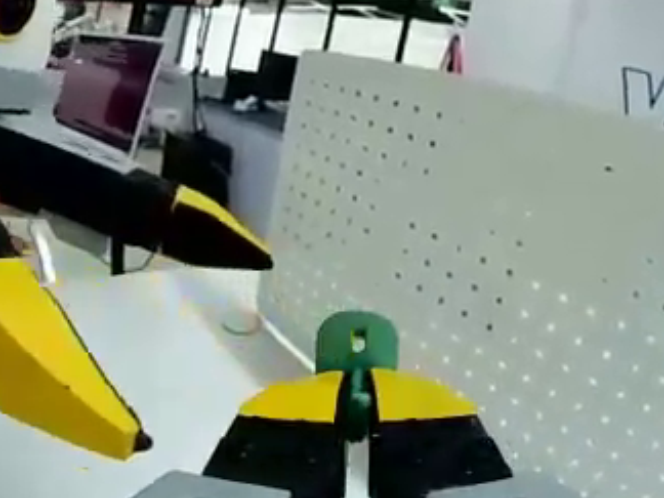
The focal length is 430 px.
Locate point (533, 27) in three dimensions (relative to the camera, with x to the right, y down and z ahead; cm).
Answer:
(121.1, -128.5, 213.7)

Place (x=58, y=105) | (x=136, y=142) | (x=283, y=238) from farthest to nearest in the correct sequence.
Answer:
1. (x=58, y=105)
2. (x=136, y=142)
3. (x=283, y=238)

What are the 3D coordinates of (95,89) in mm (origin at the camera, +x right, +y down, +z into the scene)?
(-502, -310, 765)

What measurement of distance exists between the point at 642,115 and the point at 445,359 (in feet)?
8.114

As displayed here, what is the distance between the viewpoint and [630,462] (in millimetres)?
257

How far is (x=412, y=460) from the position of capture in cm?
7.2

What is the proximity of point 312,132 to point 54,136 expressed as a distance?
352 mm

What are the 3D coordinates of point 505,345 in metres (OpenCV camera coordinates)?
(0.142, 0.085, 0.337)

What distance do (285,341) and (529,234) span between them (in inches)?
14.41

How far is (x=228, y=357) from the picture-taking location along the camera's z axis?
52.3 centimetres

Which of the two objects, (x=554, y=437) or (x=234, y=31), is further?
(x=234, y=31)

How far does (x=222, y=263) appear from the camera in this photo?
18.0 cm

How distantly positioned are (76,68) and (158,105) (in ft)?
15.070

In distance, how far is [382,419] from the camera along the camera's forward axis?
0.088 meters

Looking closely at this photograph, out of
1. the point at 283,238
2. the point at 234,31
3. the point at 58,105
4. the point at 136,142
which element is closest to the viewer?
the point at 283,238

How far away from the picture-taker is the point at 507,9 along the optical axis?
223.9 centimetres

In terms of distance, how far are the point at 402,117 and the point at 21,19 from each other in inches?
12.96

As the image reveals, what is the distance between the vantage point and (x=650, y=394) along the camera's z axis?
0.806ft

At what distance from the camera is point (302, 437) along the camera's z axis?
0.268ft

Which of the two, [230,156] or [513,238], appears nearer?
[513,238]

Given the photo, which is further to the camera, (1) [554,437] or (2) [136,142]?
(2) [136,142]

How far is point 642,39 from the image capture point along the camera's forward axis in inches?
73.41

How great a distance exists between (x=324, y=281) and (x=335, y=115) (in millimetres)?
186
